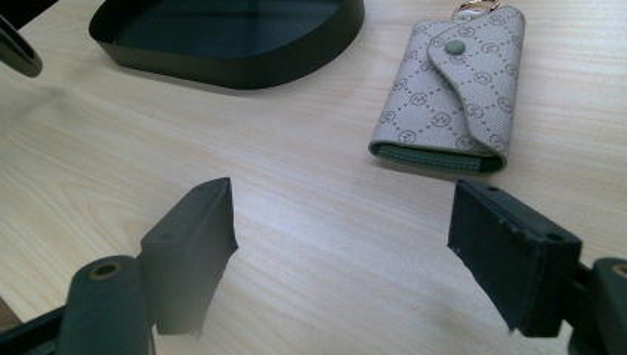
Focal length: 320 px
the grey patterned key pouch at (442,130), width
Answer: ~0.060 meters
